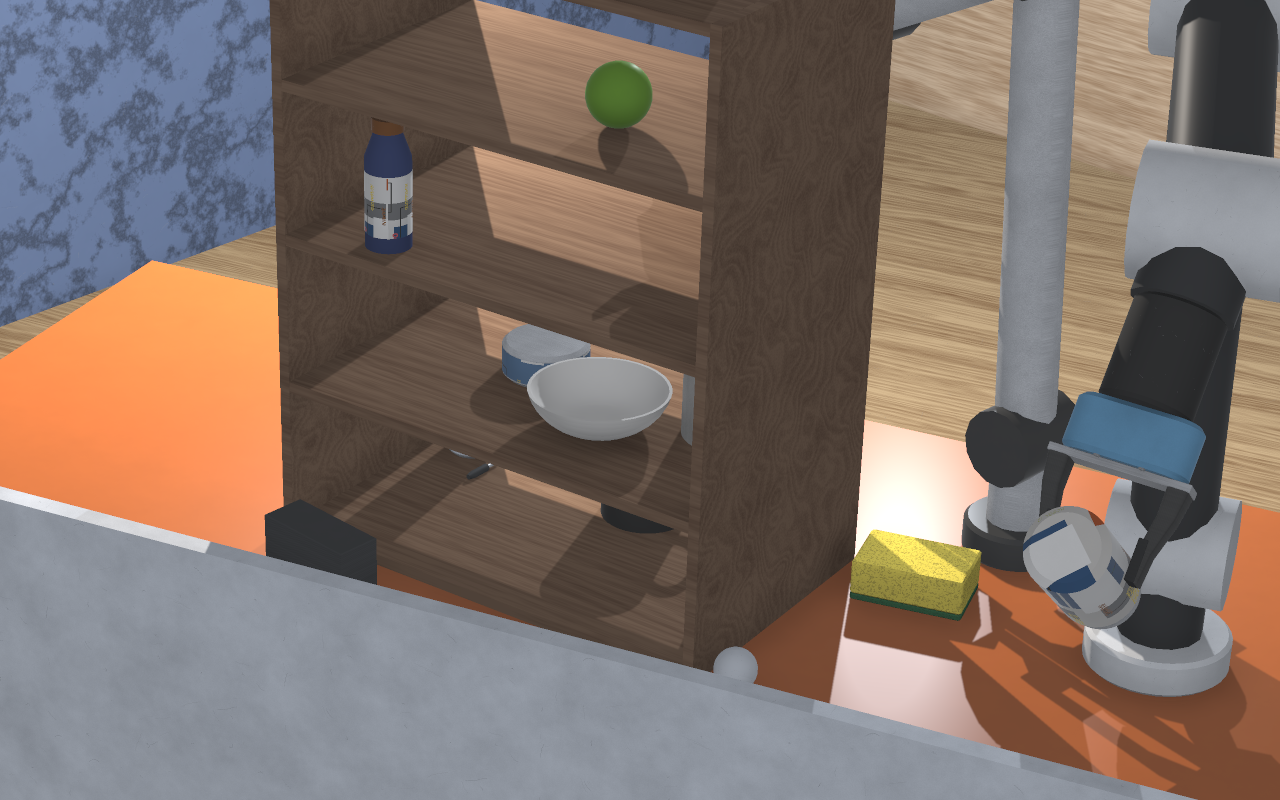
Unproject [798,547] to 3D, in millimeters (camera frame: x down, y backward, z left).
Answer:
(138, -2702, -148)

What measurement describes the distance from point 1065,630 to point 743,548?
0.33m

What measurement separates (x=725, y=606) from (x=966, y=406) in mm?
2510

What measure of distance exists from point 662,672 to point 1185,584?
0.52 meters

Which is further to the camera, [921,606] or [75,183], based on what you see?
[75,183]

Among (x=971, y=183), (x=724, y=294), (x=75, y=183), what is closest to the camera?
(x=724, y=294)

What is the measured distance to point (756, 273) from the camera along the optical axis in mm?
2483

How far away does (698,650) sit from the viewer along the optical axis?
2.59 metres

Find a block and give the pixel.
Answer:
[320, 542]

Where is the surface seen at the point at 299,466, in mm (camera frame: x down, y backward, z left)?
(64, -2803, 330)

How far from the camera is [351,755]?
2508mm

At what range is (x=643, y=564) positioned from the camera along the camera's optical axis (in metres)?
2.77

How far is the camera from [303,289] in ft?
8.96

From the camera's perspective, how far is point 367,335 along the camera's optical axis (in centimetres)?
283.8

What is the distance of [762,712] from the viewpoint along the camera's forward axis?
230.6cm

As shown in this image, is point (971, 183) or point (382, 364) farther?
point (971, 183)

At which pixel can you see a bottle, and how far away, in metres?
[388,190], 2.623 metres

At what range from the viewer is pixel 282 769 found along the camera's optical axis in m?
2.55

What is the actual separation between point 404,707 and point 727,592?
326 millimetres
